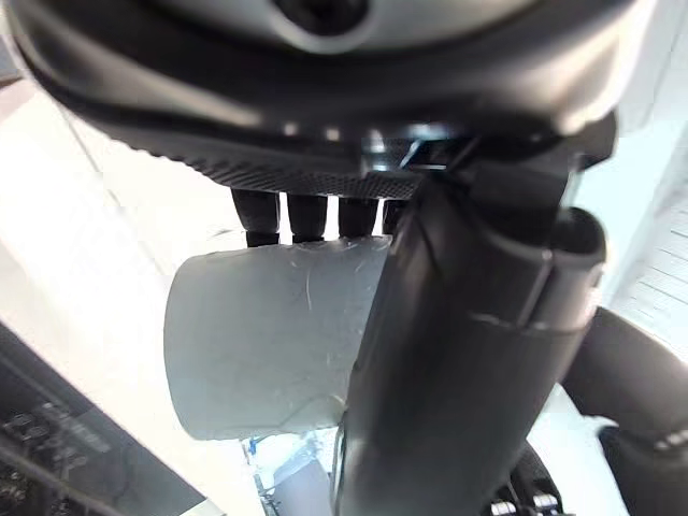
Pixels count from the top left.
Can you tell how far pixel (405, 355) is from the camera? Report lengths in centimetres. 6.6 cm
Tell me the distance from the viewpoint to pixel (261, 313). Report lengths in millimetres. 106 mm
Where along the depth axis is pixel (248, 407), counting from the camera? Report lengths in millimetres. 100 mm
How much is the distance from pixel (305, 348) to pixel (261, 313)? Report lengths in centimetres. 1.9 cm
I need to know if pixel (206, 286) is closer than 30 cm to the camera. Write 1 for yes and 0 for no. 1
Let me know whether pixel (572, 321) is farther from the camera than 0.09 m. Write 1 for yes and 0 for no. 0
